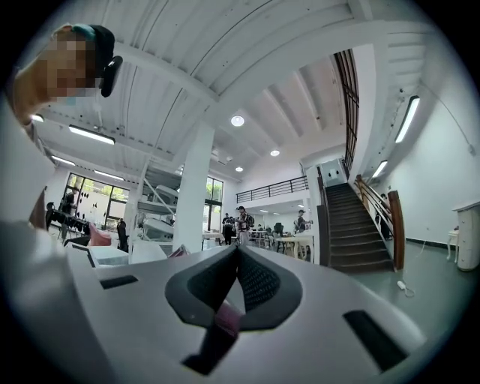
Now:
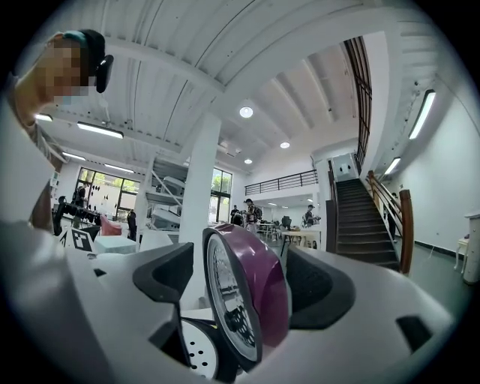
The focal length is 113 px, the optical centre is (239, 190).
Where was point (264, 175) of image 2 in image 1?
[255, 182]
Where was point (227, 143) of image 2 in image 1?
[218, 151]
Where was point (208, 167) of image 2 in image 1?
[201, 176]
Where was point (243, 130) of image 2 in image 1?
[233, 139]
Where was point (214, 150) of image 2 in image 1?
[207, 158]
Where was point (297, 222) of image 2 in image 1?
[289, 228]
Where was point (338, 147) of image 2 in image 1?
[326, 153]
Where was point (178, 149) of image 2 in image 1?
[170, 157]
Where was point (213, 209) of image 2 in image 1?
[205, 218]
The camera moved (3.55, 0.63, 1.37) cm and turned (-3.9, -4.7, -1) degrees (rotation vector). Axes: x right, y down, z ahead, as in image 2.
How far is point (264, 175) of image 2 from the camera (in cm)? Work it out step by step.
In image 1: (255, 182)
Lens distortion: small
Corrected for the turn = (255, 182) rotated by (3.9, 4.7, 1) degrees = (265, 174)
Shift in x = 265 - 264 = 1 px, too small to triangulate
Depth ≈ 783.5 cm
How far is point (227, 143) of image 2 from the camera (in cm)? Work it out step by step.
In image 1: (218, 151)
Lens distortion: small
Corrected for the turn = (218, 151) rotated by (3.9, 4.7, 1) degrees = (228, 142)
Shift in x = 228 - 227 = 1 px, too small to triangulate
Depth ≈ 672.4 cm
